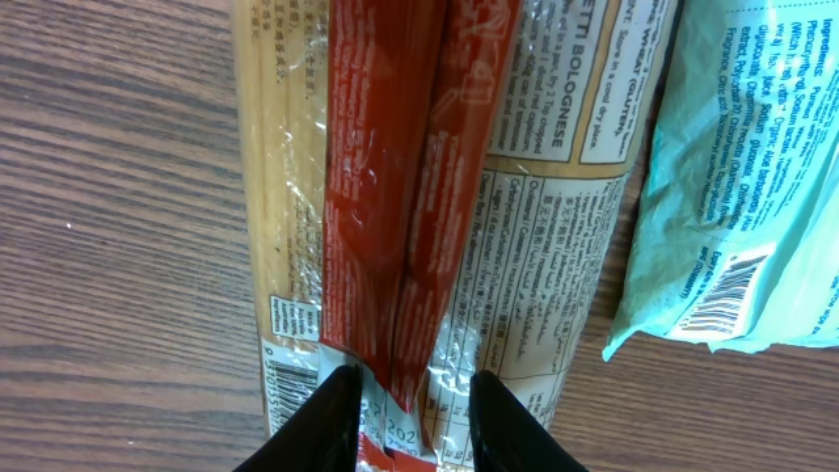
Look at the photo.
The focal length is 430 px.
To look directly at the small barcode @ (715, 316), should a person facing the camera head-on turn right or left? Left
If the image were rotated 180 degrees, which side would the small barcode @ (715, 316) be on, left or right? Left
